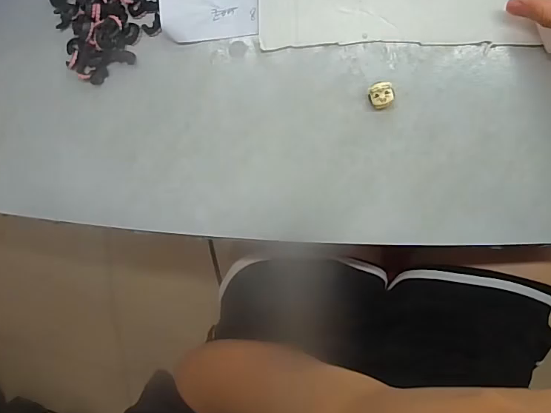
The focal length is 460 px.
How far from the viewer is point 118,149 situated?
12.50 inches

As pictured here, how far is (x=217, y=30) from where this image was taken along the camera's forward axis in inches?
11.34

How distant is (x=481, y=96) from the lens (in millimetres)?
265

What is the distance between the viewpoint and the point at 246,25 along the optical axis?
28.6cm

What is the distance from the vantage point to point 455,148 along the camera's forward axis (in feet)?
0.899

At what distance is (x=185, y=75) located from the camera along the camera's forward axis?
298mm

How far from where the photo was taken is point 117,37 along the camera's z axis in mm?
296

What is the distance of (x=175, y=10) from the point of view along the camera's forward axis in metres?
0.280

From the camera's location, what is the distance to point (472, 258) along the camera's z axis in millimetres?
432

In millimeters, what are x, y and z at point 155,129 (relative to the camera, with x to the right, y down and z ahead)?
(-85, -53, 309)
